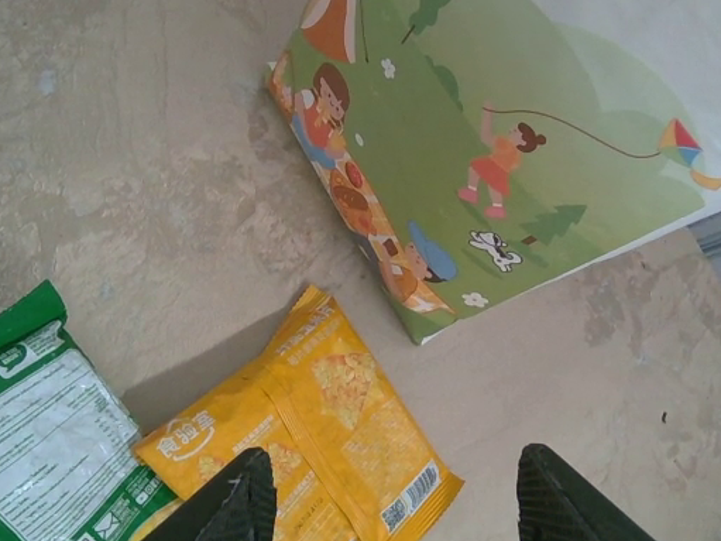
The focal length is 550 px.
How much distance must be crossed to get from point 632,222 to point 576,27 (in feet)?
0.26

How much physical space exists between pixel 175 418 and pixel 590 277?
34.8 cm

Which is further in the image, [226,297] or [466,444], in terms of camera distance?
[466,444]

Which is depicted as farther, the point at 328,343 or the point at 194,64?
the point at 194,64

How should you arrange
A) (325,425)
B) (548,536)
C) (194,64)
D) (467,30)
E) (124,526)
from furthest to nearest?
1. (194,64)
2. (325,425)
3. (124,526)
4. (467,30)
5. (548,536)

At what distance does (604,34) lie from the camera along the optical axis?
159mm

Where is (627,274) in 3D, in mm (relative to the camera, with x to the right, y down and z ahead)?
(237, 4, 476)

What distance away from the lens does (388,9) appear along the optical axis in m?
0.22

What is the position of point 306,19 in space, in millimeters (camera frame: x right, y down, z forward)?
(-27, -128, 283)

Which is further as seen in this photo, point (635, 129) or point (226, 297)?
point (226, 297)

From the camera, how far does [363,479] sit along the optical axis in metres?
0.29

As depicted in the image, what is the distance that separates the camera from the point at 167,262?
0.30 metres

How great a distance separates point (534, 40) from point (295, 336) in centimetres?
18.5

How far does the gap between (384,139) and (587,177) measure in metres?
0.10

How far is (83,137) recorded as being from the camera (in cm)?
30.0

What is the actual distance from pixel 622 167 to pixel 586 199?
0.02 m

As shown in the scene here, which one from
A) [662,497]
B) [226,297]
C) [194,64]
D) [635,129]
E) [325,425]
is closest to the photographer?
[635,129]

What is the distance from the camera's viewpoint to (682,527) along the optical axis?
0.41 meters

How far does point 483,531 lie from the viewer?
1.095 ft

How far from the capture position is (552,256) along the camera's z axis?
238 mm

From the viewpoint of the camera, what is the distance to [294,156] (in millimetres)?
356

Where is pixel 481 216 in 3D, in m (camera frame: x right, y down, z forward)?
(0.053, -0.023, 0.240)

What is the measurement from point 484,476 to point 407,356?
0.09 m
